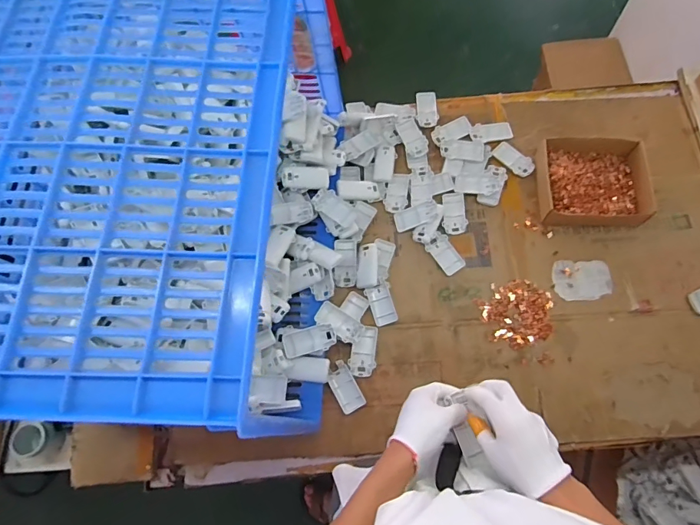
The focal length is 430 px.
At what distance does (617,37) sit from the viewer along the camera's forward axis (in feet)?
4.42

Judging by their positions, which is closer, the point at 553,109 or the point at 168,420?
the point at 168,420

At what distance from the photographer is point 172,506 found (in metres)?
1.66

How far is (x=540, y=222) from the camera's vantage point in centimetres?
84.1

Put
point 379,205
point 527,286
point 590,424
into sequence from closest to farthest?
point 590,424 → point 527,286 → point 379,205

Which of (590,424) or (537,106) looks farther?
(537,106)

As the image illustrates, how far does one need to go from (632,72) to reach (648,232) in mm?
847

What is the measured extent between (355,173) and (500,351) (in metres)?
0.47

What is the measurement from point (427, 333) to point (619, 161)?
0.54 m

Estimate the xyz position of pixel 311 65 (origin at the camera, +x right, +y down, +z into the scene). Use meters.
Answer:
(-0.069, -0.365, 0.809)

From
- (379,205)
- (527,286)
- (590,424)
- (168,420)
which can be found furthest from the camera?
(379,205)

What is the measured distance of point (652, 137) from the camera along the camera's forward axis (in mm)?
881

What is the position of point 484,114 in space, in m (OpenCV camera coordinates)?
(0.308, -0.336, 0.954)

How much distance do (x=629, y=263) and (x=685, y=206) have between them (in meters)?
0.17

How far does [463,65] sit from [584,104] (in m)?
0.90

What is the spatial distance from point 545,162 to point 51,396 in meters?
0.85

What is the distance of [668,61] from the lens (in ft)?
4.01

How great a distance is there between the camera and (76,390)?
39.9cm

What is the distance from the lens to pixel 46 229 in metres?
0.45

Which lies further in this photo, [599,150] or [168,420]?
[599,150]

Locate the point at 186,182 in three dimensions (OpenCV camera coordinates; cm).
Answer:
(-16.5, -8.2, 45.6)

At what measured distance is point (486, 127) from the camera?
0.92 m

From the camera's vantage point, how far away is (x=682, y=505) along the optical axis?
2.758ft
